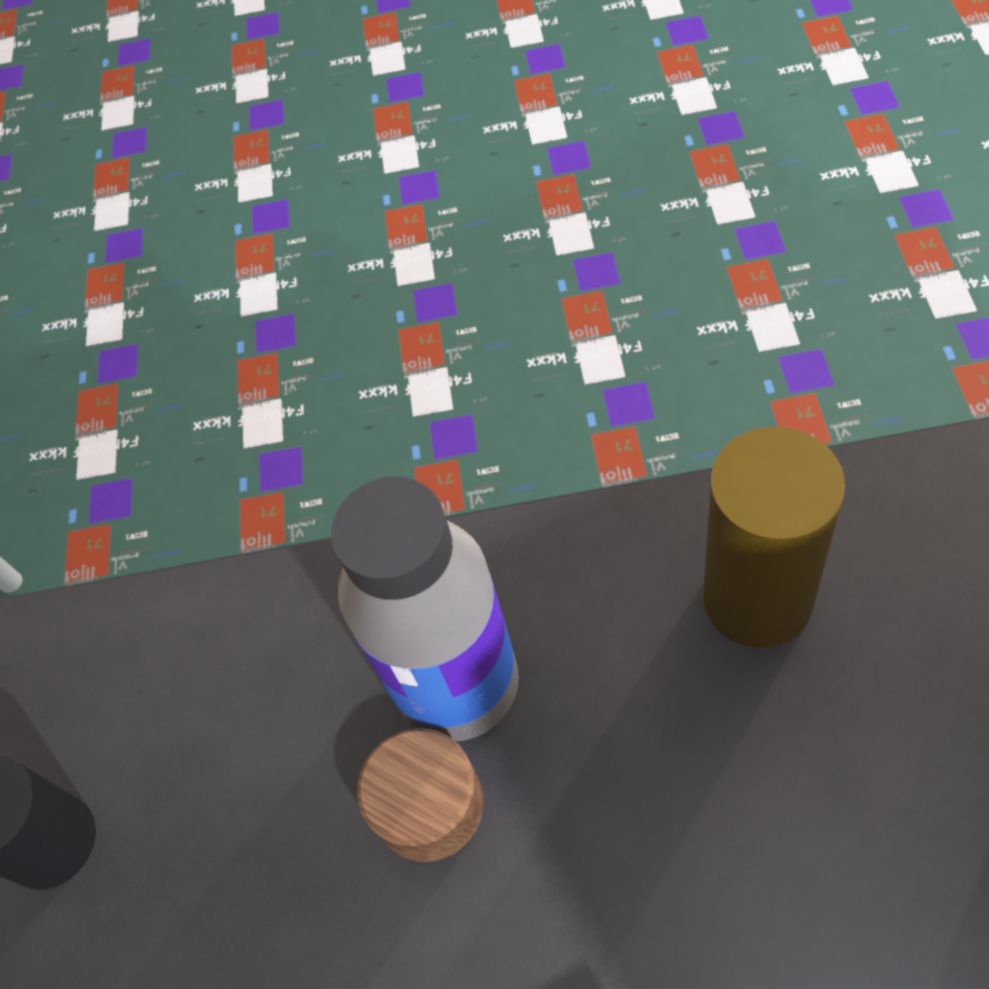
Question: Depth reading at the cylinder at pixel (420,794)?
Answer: 0.342 metres

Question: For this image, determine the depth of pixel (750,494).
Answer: 0.318 metres

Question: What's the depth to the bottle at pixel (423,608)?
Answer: 0.299 metres

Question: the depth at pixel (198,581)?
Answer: 0.418 metres

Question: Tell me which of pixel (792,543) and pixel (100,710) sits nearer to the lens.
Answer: pixel (792,543)

